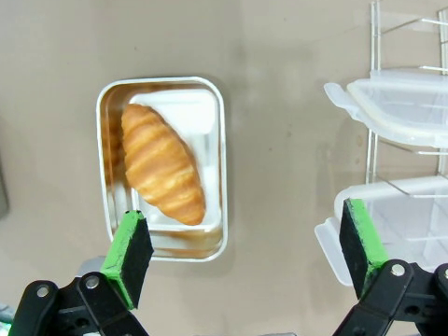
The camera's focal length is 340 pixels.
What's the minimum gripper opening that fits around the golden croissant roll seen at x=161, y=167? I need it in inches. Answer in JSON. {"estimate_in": 2.8}
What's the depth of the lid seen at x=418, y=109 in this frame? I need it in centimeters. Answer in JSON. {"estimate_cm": 23.6}
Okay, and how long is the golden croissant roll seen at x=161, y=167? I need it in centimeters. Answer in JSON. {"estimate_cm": 12.5}
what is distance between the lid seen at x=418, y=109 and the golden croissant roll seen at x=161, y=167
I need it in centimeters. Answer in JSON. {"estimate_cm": 24.0}
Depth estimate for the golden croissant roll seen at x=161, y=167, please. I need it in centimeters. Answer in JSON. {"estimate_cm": 32.9}
